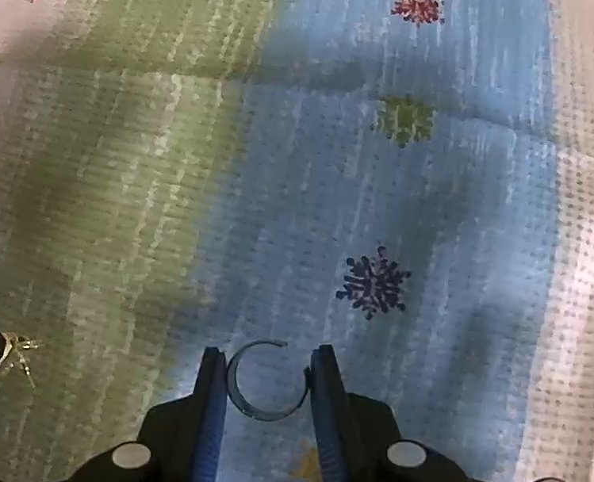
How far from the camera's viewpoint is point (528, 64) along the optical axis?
17.2 cm

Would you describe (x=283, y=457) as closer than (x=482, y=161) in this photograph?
Yes

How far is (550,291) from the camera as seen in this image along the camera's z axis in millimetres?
149

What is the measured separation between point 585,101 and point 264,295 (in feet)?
0.48

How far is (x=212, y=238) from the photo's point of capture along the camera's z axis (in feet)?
0.53

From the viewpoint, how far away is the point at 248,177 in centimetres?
16.7

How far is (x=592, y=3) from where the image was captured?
18.1cm

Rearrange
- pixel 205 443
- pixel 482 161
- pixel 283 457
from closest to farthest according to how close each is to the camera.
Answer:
pixel 205 443 < pixel 283 457 < pixel 482 161

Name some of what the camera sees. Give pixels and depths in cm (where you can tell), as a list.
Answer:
- gold ring (16,353)
- thin silver open ring (266,380)
- striped cloth (431,131): 16.6 cm

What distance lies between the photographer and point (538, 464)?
132 millimetres

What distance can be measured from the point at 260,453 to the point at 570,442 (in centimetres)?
10.3

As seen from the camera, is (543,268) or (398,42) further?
(398,42)

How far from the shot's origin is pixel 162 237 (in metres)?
0.16

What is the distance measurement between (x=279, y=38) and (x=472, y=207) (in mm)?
98

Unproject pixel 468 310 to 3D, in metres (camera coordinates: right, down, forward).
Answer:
(0.055, 0.022, 0.149)

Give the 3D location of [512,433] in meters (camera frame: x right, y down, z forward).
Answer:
(0.070, 0.061, 0.136)

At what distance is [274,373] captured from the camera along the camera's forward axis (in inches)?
5.86

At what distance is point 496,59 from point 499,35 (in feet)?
0.04
